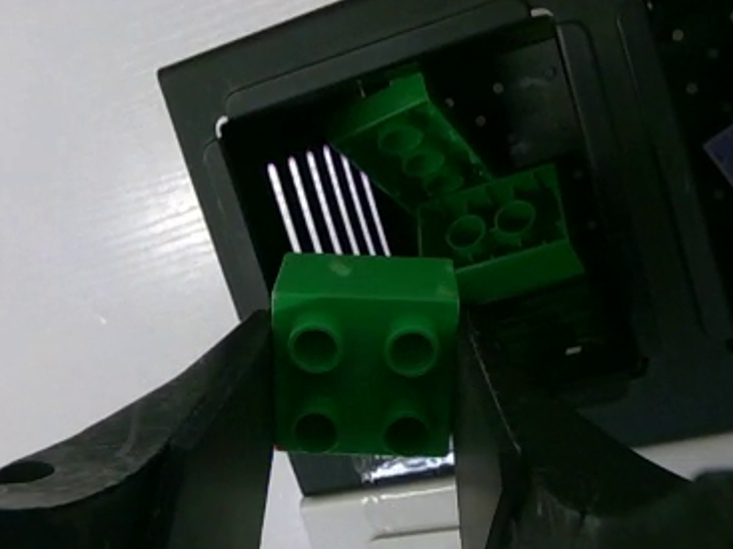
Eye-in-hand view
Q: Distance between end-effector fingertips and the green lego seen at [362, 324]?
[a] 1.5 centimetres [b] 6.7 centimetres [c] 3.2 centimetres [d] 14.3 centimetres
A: [a] 1.5 centimetres
